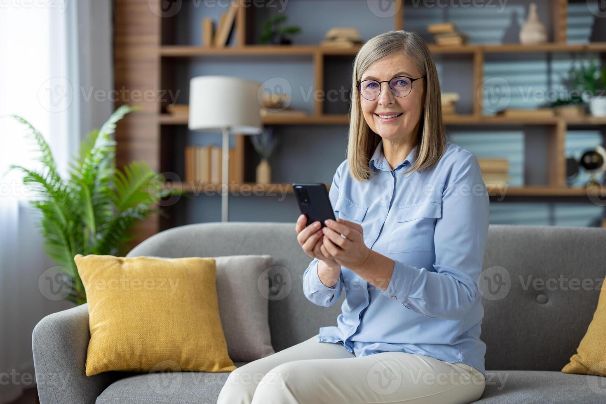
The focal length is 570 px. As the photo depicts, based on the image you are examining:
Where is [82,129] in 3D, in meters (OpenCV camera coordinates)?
(-1.33, -0.44, 3.45)

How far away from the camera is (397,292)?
1.22 meters

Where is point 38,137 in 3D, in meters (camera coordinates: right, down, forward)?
(-1.28, -0.31, 2.77)

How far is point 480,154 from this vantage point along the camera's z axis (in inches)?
150

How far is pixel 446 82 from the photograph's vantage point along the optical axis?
3836 millimetres

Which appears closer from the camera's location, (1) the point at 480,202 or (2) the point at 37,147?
(1) the point at 480,202

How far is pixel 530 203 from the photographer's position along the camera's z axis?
3.79 meters

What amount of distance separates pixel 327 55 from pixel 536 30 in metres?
1.32

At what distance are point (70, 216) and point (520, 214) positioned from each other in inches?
109

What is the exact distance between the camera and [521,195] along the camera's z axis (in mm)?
3818

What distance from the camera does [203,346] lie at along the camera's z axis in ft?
5.74

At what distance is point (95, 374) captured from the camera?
168 cm

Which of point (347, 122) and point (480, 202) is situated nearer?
point (480, 202)

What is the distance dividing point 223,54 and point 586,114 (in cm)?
242

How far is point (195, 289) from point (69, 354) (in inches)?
16.3

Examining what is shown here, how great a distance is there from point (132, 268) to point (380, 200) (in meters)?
0.85

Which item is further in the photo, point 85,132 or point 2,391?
point 85,132

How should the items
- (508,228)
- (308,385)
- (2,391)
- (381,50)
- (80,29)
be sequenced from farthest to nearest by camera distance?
(80,29)
(2,391)
(508,228)
(381,50)
(308,385)

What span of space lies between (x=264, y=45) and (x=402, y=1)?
95 cm

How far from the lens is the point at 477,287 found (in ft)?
4.34

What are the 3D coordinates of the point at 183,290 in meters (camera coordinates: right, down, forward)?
(-0.38, 0.28, 1.81)

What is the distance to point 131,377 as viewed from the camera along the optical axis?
5.63 ft

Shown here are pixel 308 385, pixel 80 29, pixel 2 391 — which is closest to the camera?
pixel 308 385
